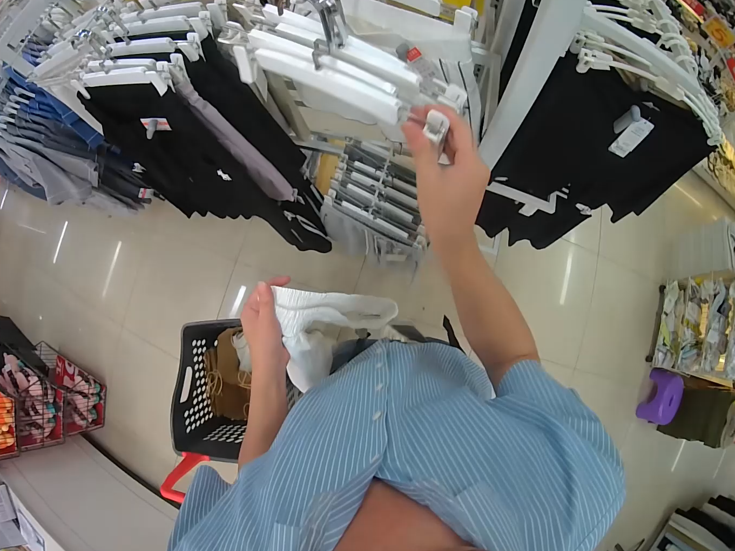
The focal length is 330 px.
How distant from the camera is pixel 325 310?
49.7 centimetres

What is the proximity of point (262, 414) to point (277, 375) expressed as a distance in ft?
0.208

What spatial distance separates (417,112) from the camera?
299 millimetres

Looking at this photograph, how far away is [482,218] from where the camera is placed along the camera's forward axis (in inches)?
38.13

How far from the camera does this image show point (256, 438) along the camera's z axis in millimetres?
417

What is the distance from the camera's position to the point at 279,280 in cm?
44.2

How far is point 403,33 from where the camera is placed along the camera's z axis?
400mm

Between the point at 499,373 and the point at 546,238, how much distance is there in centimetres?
65.3

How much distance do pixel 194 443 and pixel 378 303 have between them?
2.716 feet

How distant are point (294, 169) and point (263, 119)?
205mm

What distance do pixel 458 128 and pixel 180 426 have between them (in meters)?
1.146

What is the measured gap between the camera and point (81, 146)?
2.561 ft

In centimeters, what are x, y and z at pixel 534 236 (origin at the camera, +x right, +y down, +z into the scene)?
(51.6, -11.2, 92.2)

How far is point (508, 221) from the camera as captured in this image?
0.883 metres

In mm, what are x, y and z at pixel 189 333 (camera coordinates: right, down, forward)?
(-621, 215, 1045)

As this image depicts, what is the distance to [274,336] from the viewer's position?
0.418 m

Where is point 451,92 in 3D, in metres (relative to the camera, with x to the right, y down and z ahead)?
(0.095, -0.191, 0.306)
